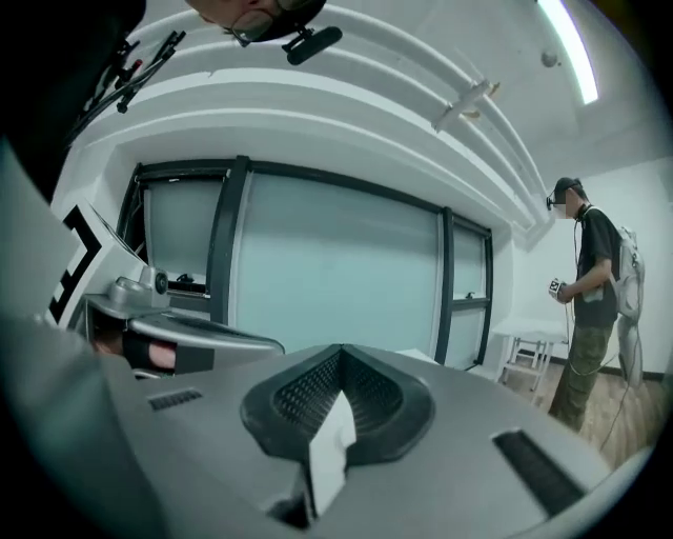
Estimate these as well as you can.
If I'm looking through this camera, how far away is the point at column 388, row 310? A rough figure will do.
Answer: Somewhere near 115 cm.
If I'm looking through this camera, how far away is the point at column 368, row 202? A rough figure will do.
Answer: Somewhere near 112 cm.
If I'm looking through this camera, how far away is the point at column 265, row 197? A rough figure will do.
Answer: Somewhere near 92 cm.
